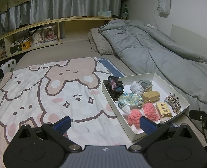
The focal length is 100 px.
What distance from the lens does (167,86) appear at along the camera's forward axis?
45.8 cm

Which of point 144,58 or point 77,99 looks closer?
point 77,99

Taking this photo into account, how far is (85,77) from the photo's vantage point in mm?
542

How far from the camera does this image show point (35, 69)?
0.58m

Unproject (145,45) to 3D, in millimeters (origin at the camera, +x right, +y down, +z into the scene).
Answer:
(322, -310, 727)

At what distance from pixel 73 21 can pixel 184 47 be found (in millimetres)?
1314

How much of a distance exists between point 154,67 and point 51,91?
0.56 m

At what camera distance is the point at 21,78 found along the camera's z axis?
492mm

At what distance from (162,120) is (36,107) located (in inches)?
19.22

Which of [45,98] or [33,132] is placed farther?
[45,98]

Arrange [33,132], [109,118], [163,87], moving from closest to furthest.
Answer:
[33,132]
[109,118]
[163,87]

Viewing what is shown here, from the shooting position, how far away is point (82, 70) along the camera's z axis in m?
0.60

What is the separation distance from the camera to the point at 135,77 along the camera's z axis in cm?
50.3

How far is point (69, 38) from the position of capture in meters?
1.25

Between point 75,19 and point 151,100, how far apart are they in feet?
3.64

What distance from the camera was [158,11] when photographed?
870 mm

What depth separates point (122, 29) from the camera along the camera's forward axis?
865 millimetres

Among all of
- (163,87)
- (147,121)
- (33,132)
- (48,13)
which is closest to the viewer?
(33,132)

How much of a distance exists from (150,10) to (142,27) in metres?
0.45

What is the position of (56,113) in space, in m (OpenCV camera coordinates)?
(-0.170, 0.104, 0.337)

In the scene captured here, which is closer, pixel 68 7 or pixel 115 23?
pixel 115 23

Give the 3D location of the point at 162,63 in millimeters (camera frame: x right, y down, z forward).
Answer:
(336, -124, 522)

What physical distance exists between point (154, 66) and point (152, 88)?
14.7 cm
